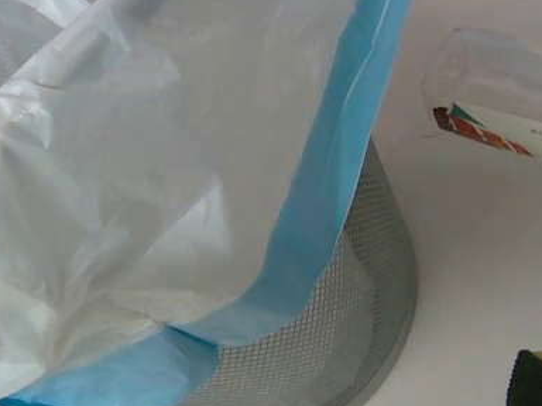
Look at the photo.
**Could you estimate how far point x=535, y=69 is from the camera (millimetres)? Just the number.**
333

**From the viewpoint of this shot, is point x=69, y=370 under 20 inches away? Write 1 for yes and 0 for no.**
1

